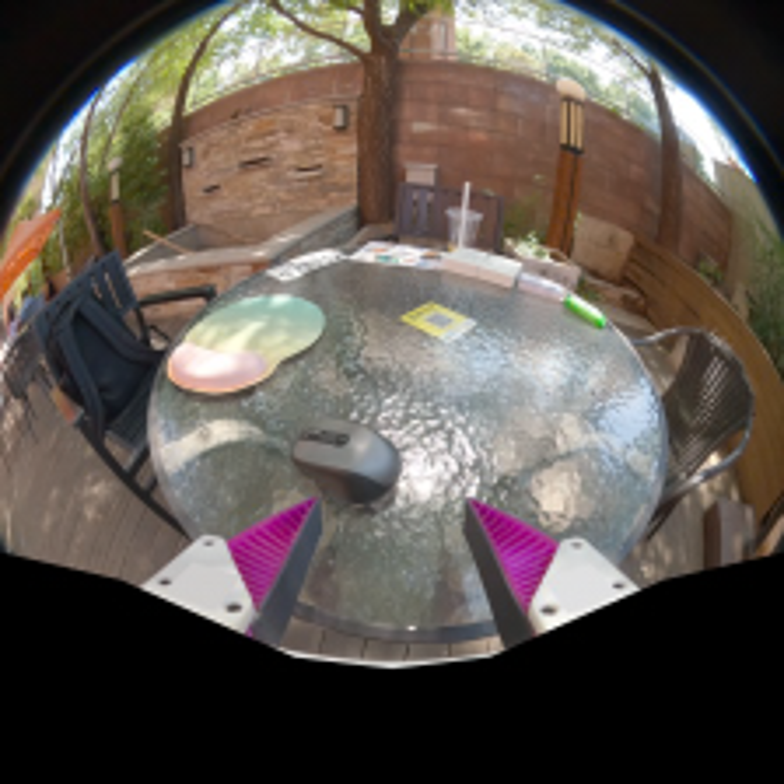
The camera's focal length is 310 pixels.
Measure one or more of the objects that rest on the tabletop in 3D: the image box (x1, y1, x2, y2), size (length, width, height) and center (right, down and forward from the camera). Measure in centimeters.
1. black computer mouse: [290, 420, 402, 504], [8.7, 5.2, 3.3], [-3.8, 5.6, 24.0] cm

